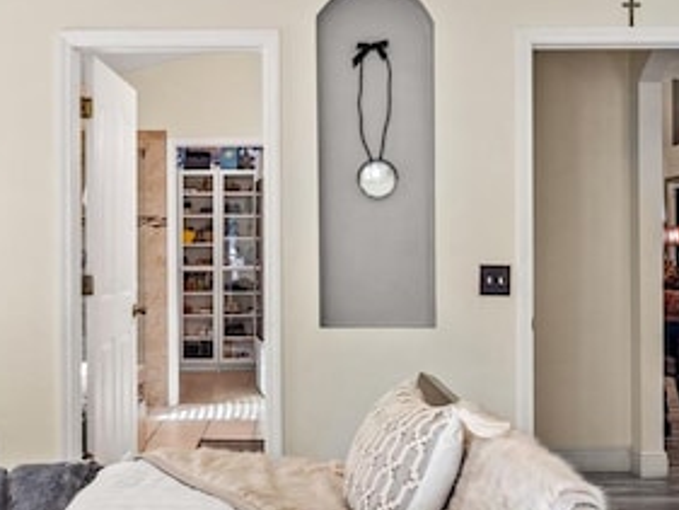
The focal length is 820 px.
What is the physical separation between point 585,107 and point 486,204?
156cm

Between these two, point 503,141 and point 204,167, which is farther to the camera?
point 204,167

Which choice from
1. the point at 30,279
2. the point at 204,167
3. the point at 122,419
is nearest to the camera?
the point at 30,279

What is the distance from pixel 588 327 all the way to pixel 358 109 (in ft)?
6.60

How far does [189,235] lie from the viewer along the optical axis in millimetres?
8078

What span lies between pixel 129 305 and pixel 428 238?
1654mm

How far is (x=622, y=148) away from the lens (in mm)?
4665

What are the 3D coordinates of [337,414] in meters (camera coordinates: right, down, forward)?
(-0.02, 0.66, 3.40)

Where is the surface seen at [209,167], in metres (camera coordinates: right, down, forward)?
(-1.29, -0.85, 8.04)

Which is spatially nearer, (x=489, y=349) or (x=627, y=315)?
(x=489, y=349)

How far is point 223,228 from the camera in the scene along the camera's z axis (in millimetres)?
8120

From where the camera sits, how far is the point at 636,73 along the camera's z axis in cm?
460

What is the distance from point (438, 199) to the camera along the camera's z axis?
3429mm

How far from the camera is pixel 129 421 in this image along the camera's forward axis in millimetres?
4123

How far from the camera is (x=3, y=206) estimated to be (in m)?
3.32

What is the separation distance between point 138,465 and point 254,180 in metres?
6.21

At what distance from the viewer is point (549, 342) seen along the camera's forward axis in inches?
183

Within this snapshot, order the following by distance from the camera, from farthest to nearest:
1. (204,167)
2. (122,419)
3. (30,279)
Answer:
1. (204,167)
2. (122,419)
3. (30,279)

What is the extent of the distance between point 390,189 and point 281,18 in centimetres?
84

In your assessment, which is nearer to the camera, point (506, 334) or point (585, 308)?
point (506, 334)

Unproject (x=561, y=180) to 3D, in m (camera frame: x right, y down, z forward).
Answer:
(1.21, -0.41, 4.66)

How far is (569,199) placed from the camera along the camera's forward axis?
15.3 feet

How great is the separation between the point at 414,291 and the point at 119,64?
169cm
